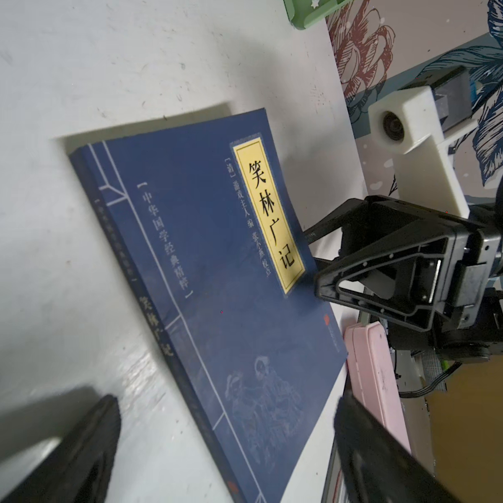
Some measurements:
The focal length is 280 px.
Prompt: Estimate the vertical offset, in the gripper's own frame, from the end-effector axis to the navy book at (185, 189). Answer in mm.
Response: Shift 51 millimeters up.

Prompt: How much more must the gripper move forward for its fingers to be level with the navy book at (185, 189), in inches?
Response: The navy book at (185, 189): 2.6 inches.

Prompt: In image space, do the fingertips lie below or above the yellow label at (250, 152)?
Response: In the photo, the fingertips are below the yellow label at (250, 152).

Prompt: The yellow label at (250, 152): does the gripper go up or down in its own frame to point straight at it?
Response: Move the gripper up.

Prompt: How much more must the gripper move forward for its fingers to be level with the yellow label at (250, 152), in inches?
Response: The yellow label at (250, 152): 4.6 inches.

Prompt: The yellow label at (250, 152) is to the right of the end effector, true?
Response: Yes

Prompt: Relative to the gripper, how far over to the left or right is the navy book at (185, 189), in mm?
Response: Roughly 16 millimeters left.

